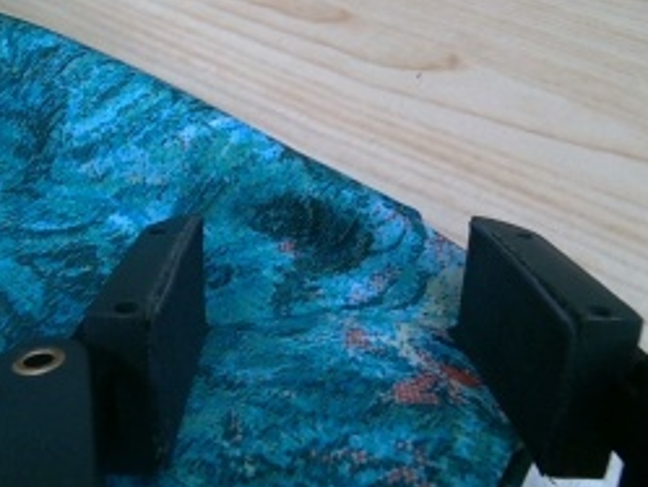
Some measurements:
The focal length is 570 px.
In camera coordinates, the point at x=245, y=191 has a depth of 4.0 in.
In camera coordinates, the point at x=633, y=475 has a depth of 2.6 in.
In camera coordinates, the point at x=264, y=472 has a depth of 3.2 in.
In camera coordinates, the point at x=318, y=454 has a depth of 3.2 in.
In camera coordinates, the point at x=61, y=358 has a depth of 2.4 in.
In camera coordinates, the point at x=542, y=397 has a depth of 2.8 in.
